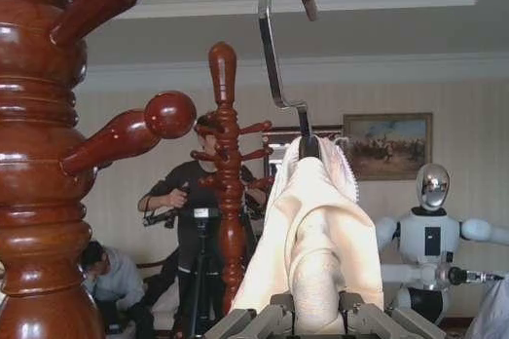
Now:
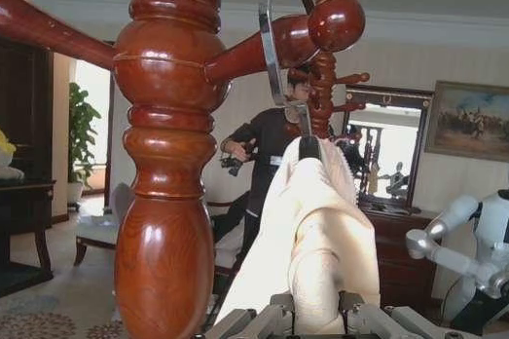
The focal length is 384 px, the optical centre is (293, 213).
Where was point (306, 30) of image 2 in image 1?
[144, 123]
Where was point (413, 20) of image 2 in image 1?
[312, 64]
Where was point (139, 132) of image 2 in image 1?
[1, 233]
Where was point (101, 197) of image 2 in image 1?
hidden
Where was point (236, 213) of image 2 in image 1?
[169, 271]
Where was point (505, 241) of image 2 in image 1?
[426, 253]
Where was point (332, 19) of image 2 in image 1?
[164, 113]
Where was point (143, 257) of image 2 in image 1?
out of view
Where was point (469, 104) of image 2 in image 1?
[375, 132]
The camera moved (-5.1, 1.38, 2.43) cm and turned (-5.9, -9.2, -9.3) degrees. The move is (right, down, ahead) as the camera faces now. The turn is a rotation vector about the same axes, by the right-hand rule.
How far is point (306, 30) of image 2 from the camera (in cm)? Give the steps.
Match in image 1: (144, 123)
Lens distortion: small
Corrected for the turn = (144, 123) rotated by (5.9, 9.2, 9.3) degrees = (227, 67)
Disparity in x = 227 - 306 = -79 px
Pixels from centre = 227 - 293 = -66 px
Depth = (focal length · move right - pixels from centre · move ahead) / disparity = (384 · (-5.1) - (-66) · 2.43) / (-79) = (-1958.4 - (-160.38)) / (-79) = -1798.02 / (-79) = 22.8 cm
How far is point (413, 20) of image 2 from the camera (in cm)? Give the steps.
Match in image 1: (312, 64)
Lens distortion: small
Corrected for the turn = (312, 64) rotated by (5.9, 9.2, 9.3) degrees = (406, 22)
Disparity in x = 406 - 413 = -7 px, too small to triangulate
Depth by eye ≈ 325.4 cm
